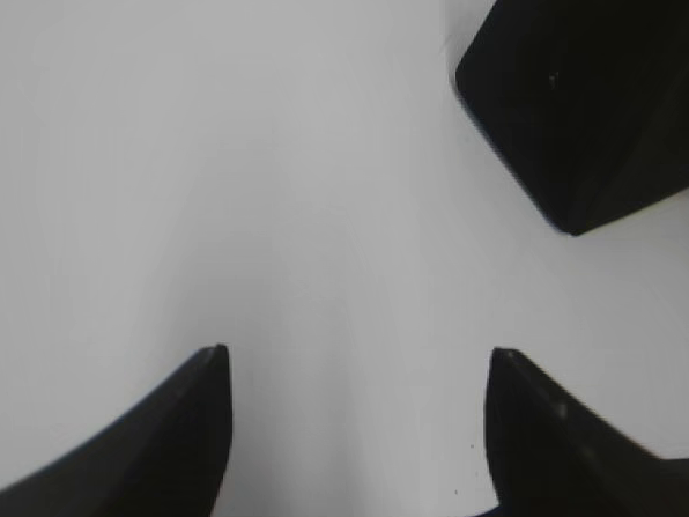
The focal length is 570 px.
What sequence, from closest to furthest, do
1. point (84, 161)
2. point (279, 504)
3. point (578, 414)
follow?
point (578, 414) < point (279, 504) < point (84, 161)

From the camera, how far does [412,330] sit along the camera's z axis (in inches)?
14.05

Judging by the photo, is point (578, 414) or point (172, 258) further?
point (172, 258)

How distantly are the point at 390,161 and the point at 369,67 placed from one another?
86 millimetres

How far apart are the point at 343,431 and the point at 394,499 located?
4.5 cm

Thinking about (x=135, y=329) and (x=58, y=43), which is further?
(x=58, y=43)

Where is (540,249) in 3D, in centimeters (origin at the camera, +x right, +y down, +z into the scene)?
(12.9, -0.6, 37.7)

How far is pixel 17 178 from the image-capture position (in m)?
0.400

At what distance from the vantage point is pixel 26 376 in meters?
0.346

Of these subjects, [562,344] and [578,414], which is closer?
[578,414]

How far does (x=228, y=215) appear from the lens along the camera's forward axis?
0.389 metres

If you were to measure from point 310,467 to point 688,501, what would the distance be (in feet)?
0.920

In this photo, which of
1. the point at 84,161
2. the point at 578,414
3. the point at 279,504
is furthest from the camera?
the point at 84,161

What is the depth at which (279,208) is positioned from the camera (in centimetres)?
39.1

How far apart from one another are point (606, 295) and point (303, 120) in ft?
0.785

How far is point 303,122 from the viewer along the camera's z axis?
0.418 metres

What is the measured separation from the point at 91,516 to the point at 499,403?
7.2cm

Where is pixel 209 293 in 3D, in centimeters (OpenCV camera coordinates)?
(-8.7, 2.2, 36.7)

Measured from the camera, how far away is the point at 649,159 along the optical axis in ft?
1.105

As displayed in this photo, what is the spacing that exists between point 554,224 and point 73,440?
32.6 centimetres

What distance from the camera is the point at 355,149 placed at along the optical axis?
0.408m

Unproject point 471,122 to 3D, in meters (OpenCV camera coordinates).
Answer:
(0.093, -0.100, 0.416)

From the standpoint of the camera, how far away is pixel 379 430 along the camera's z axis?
0.334m
